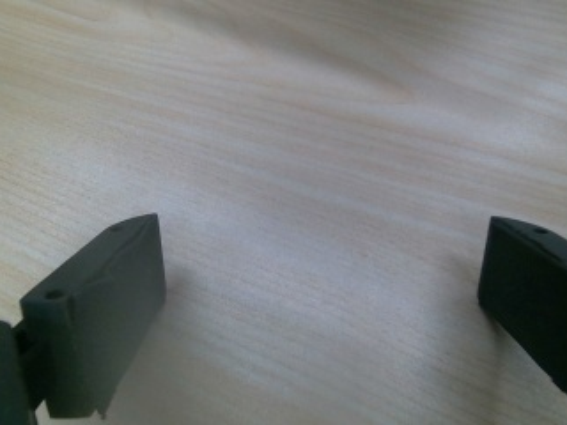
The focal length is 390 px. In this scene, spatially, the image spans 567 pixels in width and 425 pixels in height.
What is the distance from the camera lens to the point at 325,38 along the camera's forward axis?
0.511ft

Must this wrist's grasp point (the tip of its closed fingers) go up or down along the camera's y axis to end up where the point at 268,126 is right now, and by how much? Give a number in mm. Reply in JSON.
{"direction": "up", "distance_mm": 36}

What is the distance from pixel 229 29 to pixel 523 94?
11.7 cm

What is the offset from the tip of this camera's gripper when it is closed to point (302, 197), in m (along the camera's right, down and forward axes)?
(-0.004, -0.011, 0.008)

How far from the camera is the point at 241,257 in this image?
11.0 centimetres

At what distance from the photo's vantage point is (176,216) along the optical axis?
0.117 meters

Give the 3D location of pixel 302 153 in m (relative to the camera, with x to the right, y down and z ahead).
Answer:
(0.006, -0.020, 0.128)

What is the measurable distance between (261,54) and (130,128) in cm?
5.8

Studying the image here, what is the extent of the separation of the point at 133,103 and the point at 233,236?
0.214 feet

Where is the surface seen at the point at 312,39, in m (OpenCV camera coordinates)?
(0.012, -0.070, 0.155)

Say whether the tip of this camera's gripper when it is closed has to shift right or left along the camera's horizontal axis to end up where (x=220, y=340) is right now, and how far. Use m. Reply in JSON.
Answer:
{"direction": "left", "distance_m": 0.026}

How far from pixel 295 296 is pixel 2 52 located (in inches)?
5.87

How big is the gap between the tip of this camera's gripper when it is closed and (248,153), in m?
0.037

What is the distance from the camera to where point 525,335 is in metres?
0.077

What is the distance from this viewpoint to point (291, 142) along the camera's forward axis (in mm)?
130

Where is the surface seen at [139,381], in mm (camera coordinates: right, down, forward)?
(-35, 42, 95)

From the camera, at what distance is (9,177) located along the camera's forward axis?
0.403 ft

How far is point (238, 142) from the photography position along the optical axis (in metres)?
0.130

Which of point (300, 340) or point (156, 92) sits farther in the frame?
point (156, 92)

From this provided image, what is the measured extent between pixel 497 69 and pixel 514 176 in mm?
50

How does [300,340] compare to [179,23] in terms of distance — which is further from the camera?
[179,23]

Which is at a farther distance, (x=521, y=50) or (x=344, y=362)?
(x=521, y=50)

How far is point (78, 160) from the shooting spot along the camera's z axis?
0.414 feet

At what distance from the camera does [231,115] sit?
5.34 inches

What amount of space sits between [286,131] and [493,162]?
0.230 feet
